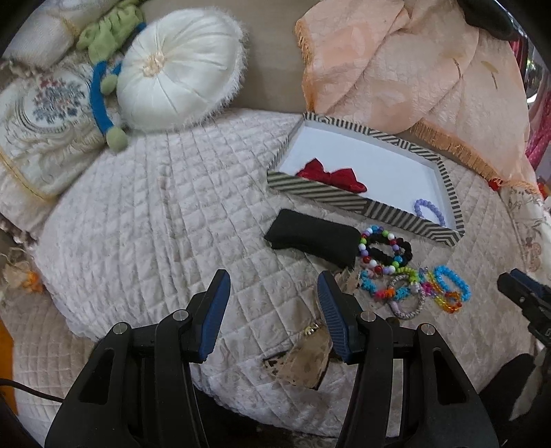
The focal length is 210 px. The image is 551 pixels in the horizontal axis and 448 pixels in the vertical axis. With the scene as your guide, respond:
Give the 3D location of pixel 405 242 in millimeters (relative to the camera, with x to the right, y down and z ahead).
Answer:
(179, 22, 247)

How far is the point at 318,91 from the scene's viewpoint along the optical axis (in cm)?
43.2

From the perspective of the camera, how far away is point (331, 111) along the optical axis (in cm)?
46.4

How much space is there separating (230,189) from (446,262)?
35.5cm

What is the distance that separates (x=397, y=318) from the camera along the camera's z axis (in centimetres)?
19.4

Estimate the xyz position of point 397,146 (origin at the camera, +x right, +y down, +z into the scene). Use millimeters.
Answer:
(273, -172, 384)

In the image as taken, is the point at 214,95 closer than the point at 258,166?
No

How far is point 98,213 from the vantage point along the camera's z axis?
292 millimetres

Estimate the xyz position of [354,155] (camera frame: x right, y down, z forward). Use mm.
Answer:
(157, -135, 374)

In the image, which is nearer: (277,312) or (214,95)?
(277,312)

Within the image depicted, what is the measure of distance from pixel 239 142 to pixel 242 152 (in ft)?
0.119

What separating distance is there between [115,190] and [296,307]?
1.251 feet

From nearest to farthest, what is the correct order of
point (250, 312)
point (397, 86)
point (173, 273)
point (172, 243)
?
1. point (250, 312)
2. point (173, 273)
3. point (172, 243)
4. point (397, 86)

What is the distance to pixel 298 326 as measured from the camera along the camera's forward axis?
7.81 inches

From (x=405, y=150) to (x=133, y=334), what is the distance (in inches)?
20.29

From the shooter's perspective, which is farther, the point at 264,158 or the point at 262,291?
the point at 264,158

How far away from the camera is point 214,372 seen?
0.566 ft

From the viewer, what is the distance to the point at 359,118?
44.2 centimetres

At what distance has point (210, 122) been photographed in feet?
1.516

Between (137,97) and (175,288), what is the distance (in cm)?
47.9

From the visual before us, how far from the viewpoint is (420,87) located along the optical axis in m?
0.324

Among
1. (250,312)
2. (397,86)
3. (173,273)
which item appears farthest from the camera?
(397,86)

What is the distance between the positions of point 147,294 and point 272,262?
0.158 metres
